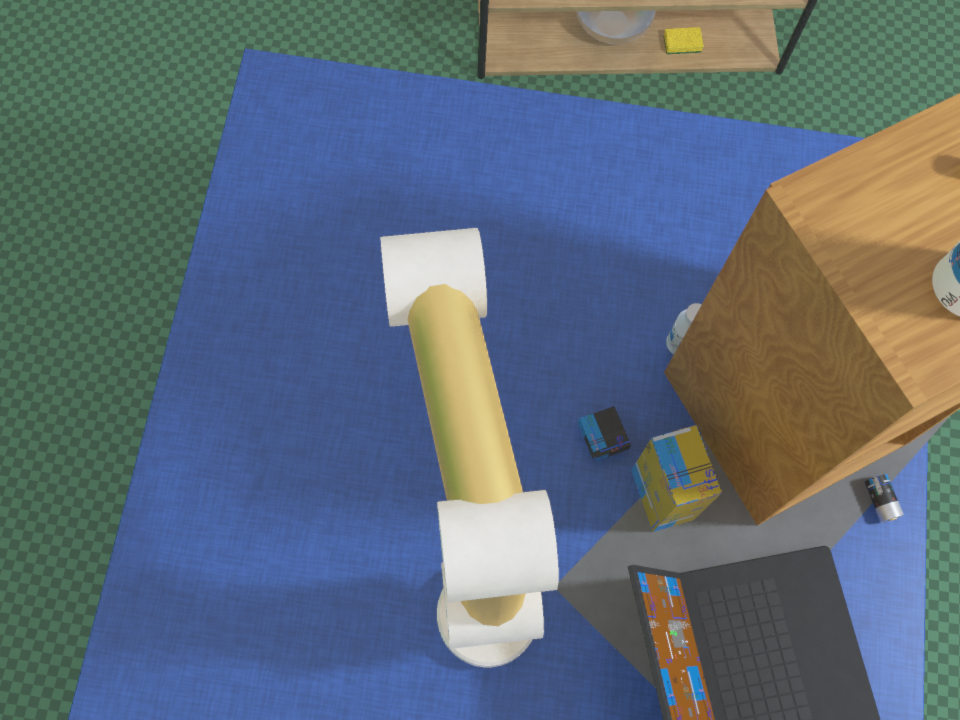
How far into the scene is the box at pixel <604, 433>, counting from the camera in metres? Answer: Roughly 1.58 m
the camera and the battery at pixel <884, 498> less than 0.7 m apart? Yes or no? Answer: No
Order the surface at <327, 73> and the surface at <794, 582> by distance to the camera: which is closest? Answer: The surface at <794, 582>
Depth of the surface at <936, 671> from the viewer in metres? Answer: Roughly 2.28 m
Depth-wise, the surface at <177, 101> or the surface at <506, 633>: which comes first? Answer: The surface at <506, 633>
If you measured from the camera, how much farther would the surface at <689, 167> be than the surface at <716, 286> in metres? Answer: Roughly 0.43 m
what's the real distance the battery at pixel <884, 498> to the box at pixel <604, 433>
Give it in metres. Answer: Roughly 0.40 m
